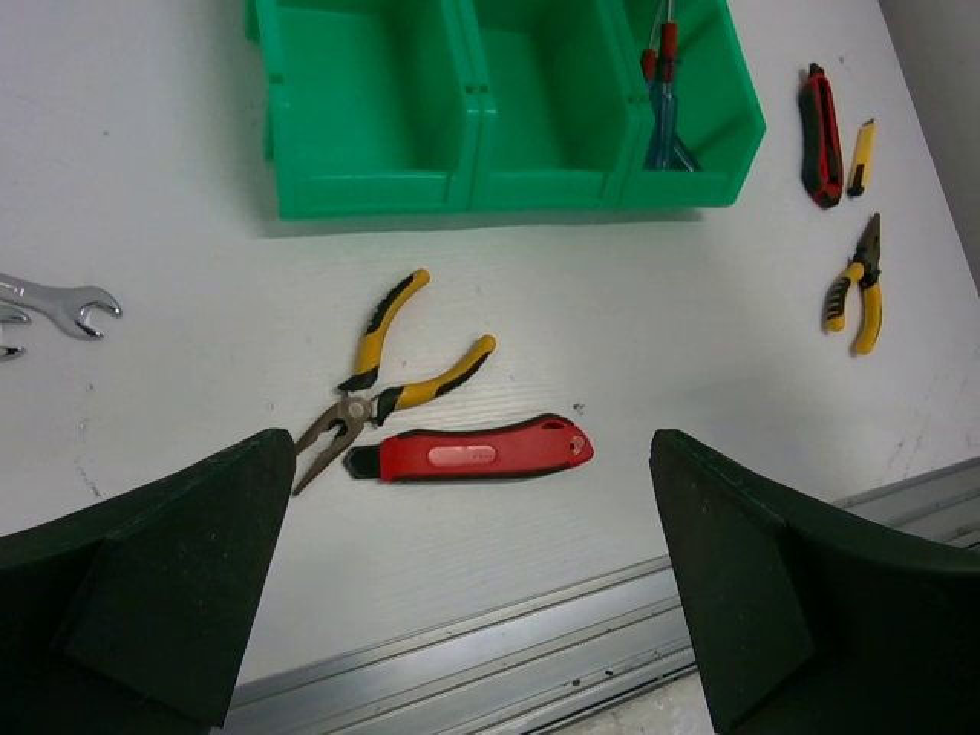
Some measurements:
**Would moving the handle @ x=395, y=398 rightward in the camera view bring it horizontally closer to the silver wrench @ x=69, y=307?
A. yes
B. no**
B

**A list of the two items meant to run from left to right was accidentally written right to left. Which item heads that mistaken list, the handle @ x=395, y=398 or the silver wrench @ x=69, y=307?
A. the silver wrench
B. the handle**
B

